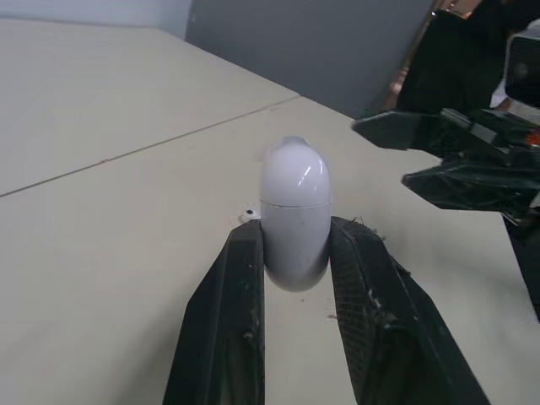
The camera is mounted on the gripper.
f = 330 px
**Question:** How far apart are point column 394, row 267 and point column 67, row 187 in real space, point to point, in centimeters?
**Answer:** 25.4 cm.

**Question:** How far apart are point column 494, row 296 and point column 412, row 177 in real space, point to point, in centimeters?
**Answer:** 21.5 cm.

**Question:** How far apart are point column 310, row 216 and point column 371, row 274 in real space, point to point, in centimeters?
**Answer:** 2.2 cm.

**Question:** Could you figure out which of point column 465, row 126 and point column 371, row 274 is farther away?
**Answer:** Point column 465, row 126.

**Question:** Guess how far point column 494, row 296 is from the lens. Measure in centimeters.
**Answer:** 30.0 cm.

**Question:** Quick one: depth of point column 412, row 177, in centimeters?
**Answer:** 16.4 cm.

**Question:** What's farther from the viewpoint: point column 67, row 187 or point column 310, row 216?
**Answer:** Point column 67, row 187.

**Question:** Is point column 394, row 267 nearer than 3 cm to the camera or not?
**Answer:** Nope.

